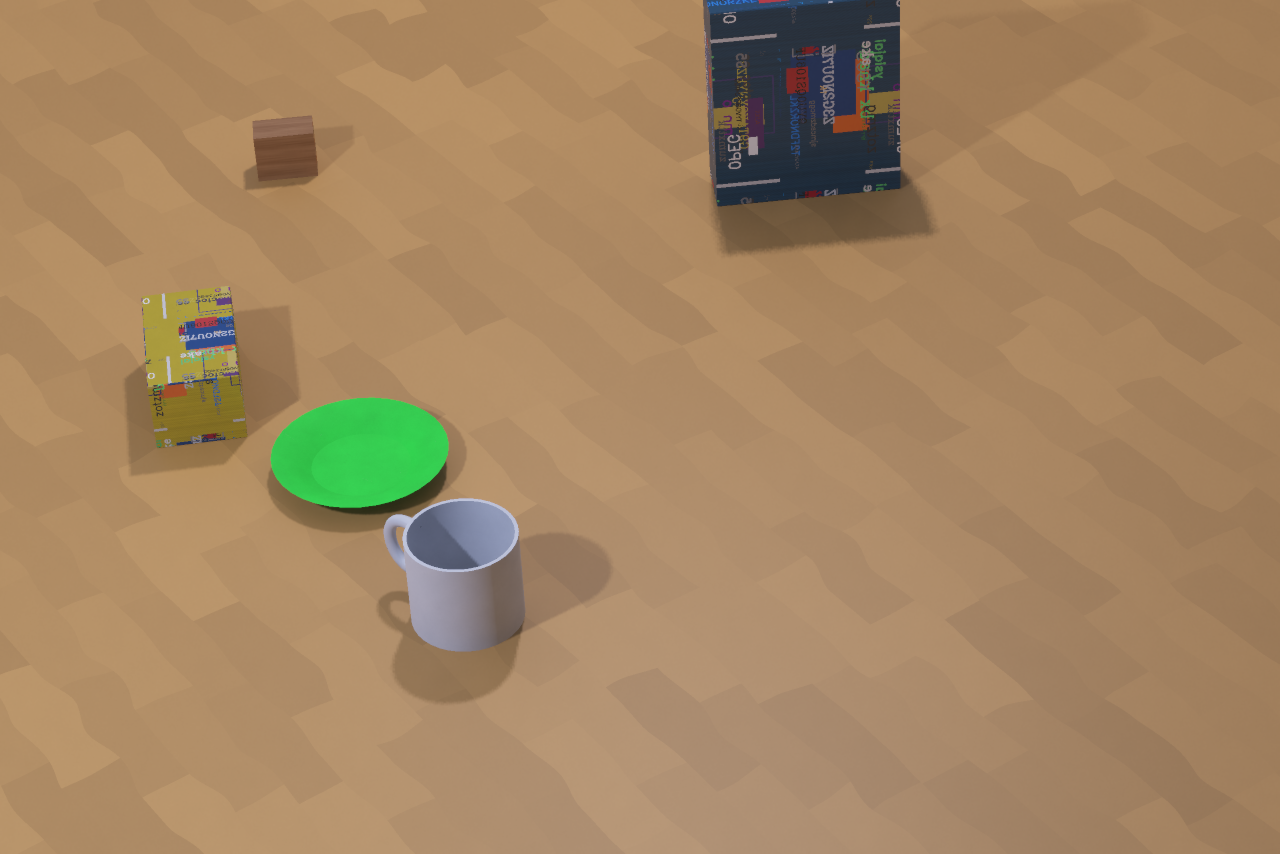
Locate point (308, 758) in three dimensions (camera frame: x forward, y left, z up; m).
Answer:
(2.807, 0.252, -0.252)

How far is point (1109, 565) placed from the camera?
294.4 cm

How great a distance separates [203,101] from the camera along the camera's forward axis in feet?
11.65

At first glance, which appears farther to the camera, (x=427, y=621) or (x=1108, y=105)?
(x=1108, y=105)

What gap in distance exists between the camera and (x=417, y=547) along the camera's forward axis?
2.92m

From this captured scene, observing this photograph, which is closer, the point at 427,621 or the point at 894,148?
the point at 427,621

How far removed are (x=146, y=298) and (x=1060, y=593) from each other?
33.01 inches

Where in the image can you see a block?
[285, 148]

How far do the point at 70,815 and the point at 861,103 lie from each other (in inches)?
40.03

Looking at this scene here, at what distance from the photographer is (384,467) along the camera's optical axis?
3080 mm

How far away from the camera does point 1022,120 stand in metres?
3.46

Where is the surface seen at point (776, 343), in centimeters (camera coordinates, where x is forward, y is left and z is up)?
(320.0, -11.8, 7.2)

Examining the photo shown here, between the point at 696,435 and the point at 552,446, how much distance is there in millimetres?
121

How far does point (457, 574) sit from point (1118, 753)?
20.59 inches

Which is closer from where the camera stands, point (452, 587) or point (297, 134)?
point (452, 587)

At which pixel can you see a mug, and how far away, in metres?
[461, 573], 2.847 metres

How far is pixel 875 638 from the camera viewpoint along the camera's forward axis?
9.470ft

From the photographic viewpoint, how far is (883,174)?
3.37 m

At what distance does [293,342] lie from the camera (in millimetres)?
3233
